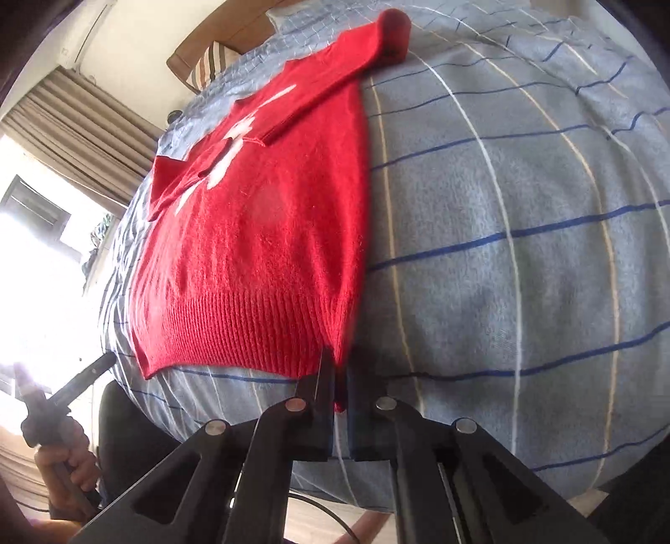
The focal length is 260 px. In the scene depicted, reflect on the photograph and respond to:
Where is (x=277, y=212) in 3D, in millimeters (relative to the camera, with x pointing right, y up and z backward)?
(-37, 45, -147)

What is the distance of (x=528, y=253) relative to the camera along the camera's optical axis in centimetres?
8.0

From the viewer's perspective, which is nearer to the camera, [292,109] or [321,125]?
[321,125]

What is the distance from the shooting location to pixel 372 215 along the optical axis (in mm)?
118

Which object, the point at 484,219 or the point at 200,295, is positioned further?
the point at 200,295

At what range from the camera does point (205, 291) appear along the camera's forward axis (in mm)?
162

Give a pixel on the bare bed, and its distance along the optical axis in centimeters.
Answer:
(524, 209), 8.2 centimeters

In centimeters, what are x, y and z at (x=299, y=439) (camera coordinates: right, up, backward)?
(-1.2, -4.6, -6.8)

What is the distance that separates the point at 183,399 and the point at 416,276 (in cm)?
23.9

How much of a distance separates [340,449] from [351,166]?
0.506 ft

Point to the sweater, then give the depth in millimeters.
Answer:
(268, 234), 145 millimeters

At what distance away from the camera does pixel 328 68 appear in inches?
8.27

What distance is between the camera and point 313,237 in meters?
0.13

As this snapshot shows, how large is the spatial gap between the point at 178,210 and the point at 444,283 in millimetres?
294

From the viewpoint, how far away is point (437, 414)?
0.10 metres

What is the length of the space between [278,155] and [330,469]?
215mm

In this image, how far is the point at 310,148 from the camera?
0.507 ft

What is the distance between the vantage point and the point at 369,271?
0.377 feet

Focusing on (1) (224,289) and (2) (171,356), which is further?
(2) (171,356)
